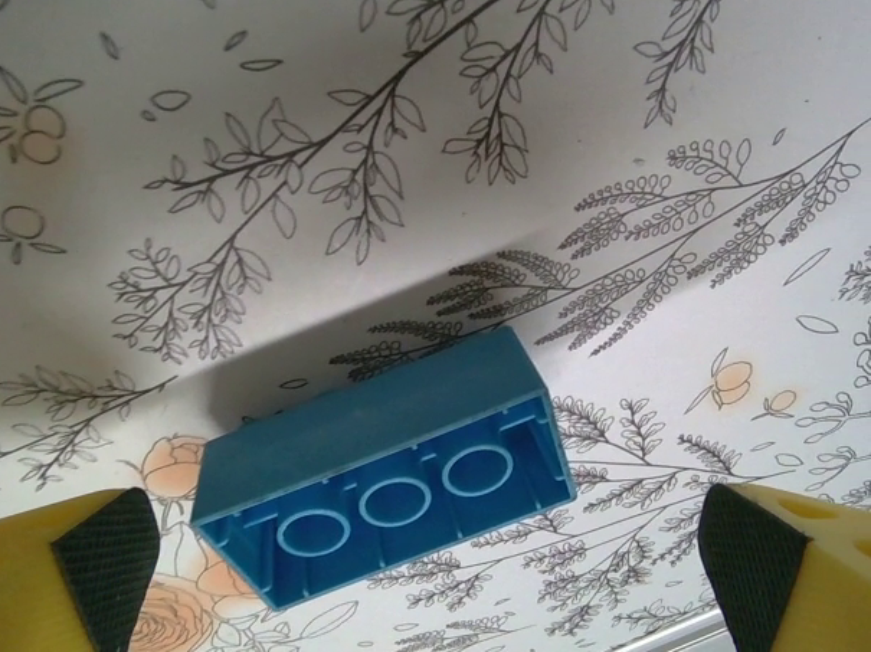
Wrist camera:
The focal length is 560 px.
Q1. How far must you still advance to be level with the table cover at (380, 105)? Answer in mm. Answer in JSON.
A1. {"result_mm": 22}

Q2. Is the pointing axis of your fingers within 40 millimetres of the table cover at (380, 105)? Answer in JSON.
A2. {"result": false}

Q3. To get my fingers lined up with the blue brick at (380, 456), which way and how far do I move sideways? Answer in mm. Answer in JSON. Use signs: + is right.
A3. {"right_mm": -7}

